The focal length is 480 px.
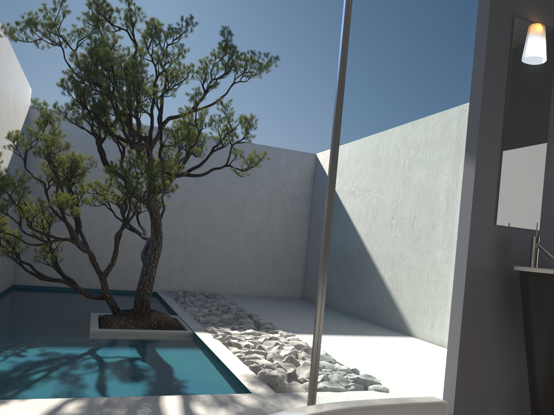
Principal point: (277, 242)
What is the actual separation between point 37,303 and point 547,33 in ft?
19.8

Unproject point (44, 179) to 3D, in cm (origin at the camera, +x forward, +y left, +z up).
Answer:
(741, 360, 97)

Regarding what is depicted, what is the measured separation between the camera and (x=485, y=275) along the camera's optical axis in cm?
289

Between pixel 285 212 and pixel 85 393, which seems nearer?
pixel 85 393

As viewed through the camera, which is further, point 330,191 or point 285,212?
point 285,212

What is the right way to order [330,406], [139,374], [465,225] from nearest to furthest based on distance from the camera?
[330,406], [465,225], [139,374]

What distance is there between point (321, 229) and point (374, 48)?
5.90 m

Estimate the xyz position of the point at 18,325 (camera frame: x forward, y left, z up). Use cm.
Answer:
(472, 255, -82)

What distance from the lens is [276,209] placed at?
346 inches

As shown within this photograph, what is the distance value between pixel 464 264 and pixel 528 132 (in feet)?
3.05

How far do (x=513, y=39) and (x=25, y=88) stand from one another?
6369 mm

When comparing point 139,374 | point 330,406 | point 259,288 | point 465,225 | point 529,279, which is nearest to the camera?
point 330,406

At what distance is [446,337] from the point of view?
2943 mm

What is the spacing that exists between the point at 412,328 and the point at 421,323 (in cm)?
7

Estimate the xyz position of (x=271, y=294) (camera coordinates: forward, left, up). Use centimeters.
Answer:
(879, 10, -96)

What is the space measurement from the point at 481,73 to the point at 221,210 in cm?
599

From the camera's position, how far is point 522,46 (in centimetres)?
293

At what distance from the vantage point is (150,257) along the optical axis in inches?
201

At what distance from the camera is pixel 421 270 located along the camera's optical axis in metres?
2.86

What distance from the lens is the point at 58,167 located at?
15.8 feet

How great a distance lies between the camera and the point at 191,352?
4249 mm

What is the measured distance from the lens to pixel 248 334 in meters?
4.96
